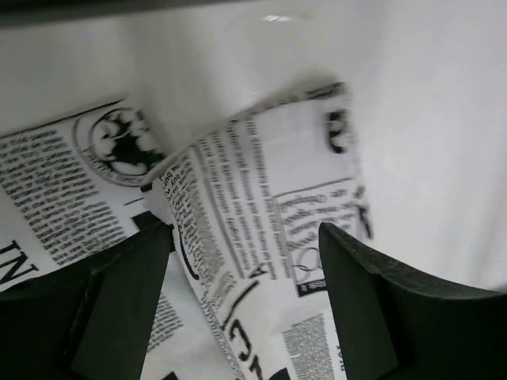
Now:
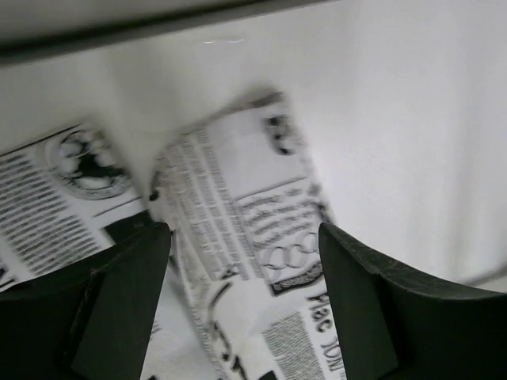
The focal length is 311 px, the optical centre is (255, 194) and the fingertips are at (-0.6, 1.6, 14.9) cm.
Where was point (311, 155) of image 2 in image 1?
[361, 155]
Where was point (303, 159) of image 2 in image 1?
[354, 159]
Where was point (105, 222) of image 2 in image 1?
[136, 211]
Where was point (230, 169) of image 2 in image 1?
[275, 165]
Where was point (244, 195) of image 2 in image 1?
[285, 193]
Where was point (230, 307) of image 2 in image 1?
[254, 306]
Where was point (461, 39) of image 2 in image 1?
out of view
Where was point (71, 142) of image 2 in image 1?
[109, 121]
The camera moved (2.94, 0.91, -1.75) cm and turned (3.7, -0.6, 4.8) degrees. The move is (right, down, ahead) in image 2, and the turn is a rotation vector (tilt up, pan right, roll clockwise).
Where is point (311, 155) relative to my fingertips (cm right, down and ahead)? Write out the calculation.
In image 1: (361, 155)
Lens distortion: small
Corrected for the turn = (361, 155) rotated by (-3.7, 0.6, -4.8) degrees = (361, 166)
Parallax in x = 361 - 311 = 50 px
Pixels from centre = 361 - 255 = 106 px
Depth = (focal length · move right - pixels from centre · move ahead) / parallax = (311 · 2.94 - 106 · (-1.75)) / 50 = (914.34 - (-185.5)) / 50 = 1099.84 / 50 = 22.0 cm
Right of the camera = (x - centre x) · depth / focal length = (311 - 255) · 22.0 / 311 = 4.0 cm
Down from the camera = (y - centre y) · depth / focal length = (155 - 194) · 22.0 / 311 = -2.8 cm
Offset = (right, down, depth) - fingertips = (4.0, -2.8, 22.0) - (-0.6, 1.6, 14.9) = (4.6, -4.4, 7.1) cm
If I closed now, would that point be between the fingertips? no
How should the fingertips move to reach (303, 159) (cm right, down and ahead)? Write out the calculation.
In image 1: (354, 159)
Lens distortion: small
Corrected for the turn = (354, 159) rotated by (-3.7, 0.6, -4.8) degrees = (355, 171)
Parallax in x = 355 - 303 = 52 px
Pixels from centre = 355 - 255 = 100 px
Depth = (focal length · move right - pixels from centre · move ahead) / parallax = (311 · 2.94 - 100 · (-1.75)) / 52 = (914.34 - (-175)) / 52 = 1089.34 / 52 = 20.9 cm
Right of the camera = (x - centre x) · depth / focal length = (303 - 255) · 20.9 / 311 = 3.2 cm
Down from the camera = (y - centre y) · depth / focal length = (159 - 194) · 20.9 / 311 = -2.4 cm
Offset = (right, down, depth) - fingertips = (3.2, -2.4, 20.9) - (-0.6, 1.6, 14.9) = (3.8, -4.0, 6.0) cm
If I closed now, would that point be between the fingertips? no
